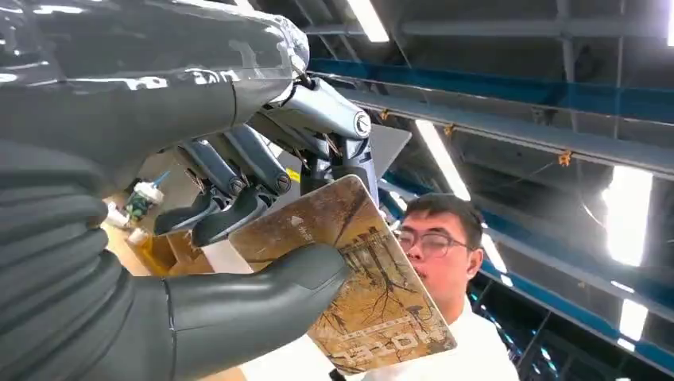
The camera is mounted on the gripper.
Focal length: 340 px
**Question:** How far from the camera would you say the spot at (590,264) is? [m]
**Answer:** 3.38 m

